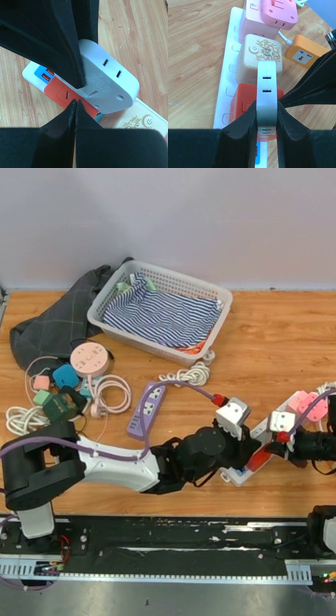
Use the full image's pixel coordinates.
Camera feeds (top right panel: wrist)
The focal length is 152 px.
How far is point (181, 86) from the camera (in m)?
0.238
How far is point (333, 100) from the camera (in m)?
0.127
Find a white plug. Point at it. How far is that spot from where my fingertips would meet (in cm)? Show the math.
Where the fingertips would meet: pixel (267, 104), depth ≈ 14.9 cm
White plug: pixel (267, 75), depth ≈ 12.8 cm
Ahead = object depth - fingertip depth = 12.8 - 14.9 = -2.1 cm
Right of the fingertips ≈ 0.0 cm
Down from the fingertips ≈ -2.7 cm
Distance = √(ahead² + right² + down²) = √((-2.1)² + 0.0² + (-2.7)²) = 3.4 cm
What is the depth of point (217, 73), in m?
0.268
